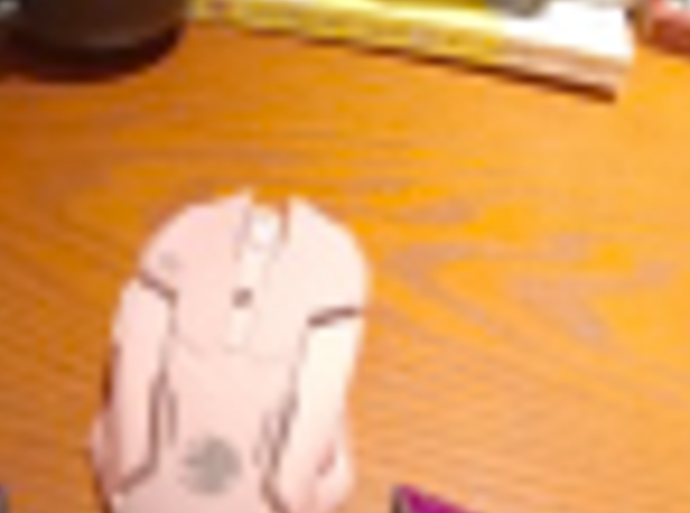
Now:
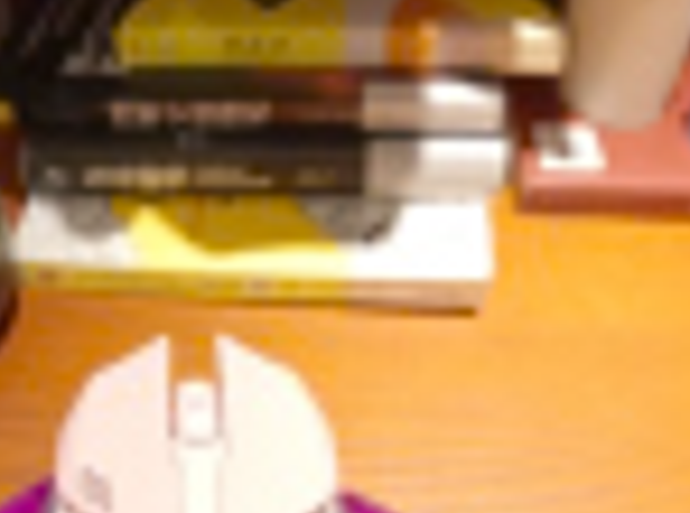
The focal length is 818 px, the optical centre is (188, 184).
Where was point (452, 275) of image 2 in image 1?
[597, 50]
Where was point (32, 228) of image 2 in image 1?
out of view
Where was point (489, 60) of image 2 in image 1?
out of view
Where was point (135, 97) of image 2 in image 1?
out of view
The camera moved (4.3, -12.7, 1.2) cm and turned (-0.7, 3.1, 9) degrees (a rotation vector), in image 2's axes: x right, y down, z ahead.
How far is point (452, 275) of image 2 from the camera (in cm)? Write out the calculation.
In image 1: (597, 50)
Lens distortion: too large to triangulate
Estimated depth ~ 33.1 cm
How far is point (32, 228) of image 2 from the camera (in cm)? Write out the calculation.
In image 1: out of view, so can't triangulate
Estimated depth ~ 37.4 cm
